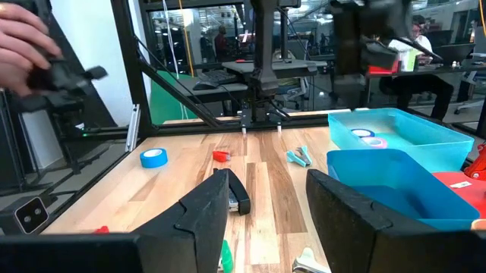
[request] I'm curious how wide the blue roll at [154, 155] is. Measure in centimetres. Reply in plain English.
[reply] Measured across, the blue roll at [154, 155] comes to 5.9cm.
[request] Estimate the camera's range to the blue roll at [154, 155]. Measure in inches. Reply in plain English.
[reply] The camera is separated from the blue roll at [154, 155] by 22.1in.
